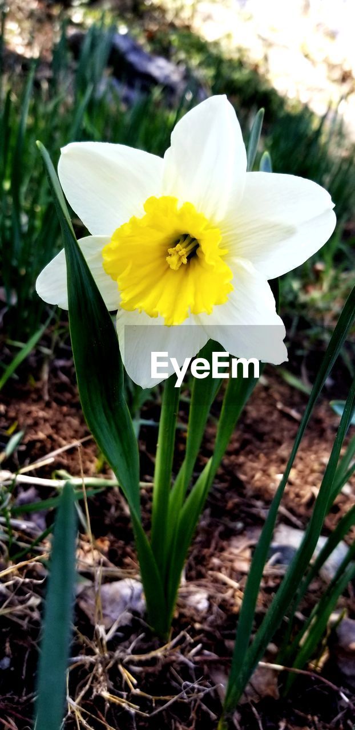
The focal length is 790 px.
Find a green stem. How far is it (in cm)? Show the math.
Location: (164, 470)
Opposite edges: (158, 568), (172, 375)
Size in the image = √((172 − 158)² + (568 − 375)²) = 194 px
Real size ≈ 7.7 cm
Distance = focal length × real size / size in the image = 790 × 7.7 / 194 = 31.4 cm
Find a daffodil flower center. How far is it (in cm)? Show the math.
Location: (168, 261)
Opposite edges: (122, 224), (224, 302)
Size in the image = √((224 − 122)² + (302 − 224)²) = 128 px
Real size ≈ 4.5 cm
Distance = focal length × real size / size in the image = 790 × 4.5 / 128 = 27.8 cm
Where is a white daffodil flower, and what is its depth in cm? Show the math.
Location: (188, 239)
Opposite edges: (67, 199), (302, 263)
Size in the image = √((302 − 67)² + (263 − 199)²) = 244 px
Real size ≈ 8.4 cm
Distance = focal length × real size / size in the image = 790 × 8.4 / 244 = 27.2 cm
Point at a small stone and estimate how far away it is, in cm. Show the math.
Location: (114, 601)
Opposite edges: (80, 606), (143, 599)
Size in the image = √((143 − 80)² + (606 − 599)²) = 63 px
Real size ≈ 3.0 cm
Distance = focal length × real size / size in the image = 790 × 3.0 / 63 = 37.6 cm
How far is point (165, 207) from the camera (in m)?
0.27
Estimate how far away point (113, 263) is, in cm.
27.0
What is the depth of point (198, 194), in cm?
27.7
